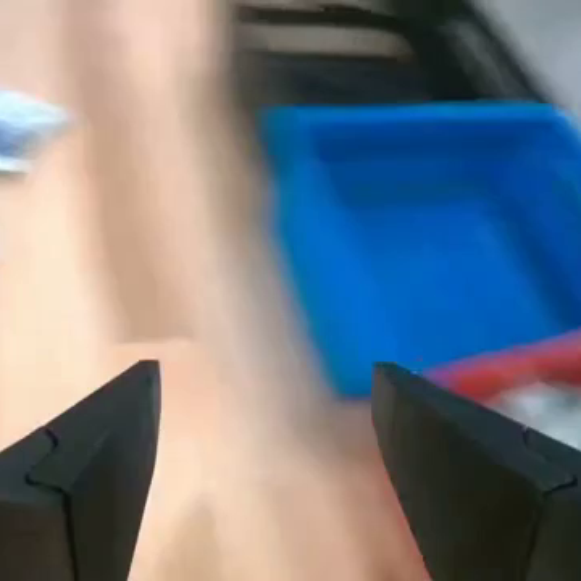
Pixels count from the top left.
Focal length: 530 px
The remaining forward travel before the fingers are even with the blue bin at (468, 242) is 16.6 cm.
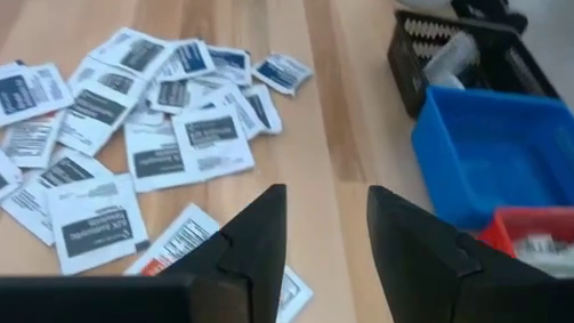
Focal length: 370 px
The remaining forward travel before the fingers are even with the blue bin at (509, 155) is 23.8 cm.
